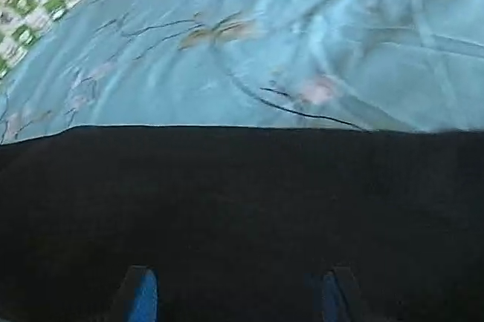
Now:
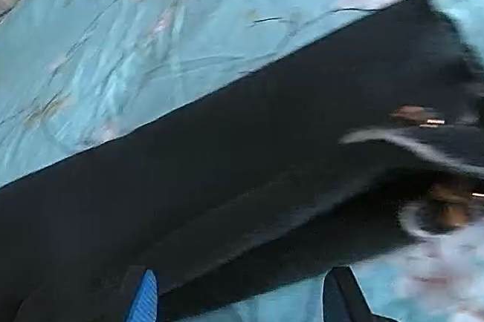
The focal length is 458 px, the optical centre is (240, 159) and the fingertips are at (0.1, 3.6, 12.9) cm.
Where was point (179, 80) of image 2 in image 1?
[439, 61]
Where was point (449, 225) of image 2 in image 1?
out of view
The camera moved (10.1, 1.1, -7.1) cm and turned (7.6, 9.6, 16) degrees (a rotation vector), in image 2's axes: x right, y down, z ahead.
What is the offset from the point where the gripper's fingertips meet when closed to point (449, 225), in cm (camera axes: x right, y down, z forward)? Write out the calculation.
Same point in image 1: out of view, so can't triangulate
Depth ~ 12.8 cm
Right of the camera ~ 6.4 cm
Down from the camera ~ 2.0 cm
Offset = (right, down, depth) - fingertips = (6.4, 2.0, 12.8) - (0.1, 3.6, 12.9) = (6.3, -1.6, -0.1) cm
Is that point where the fingertips would close? no
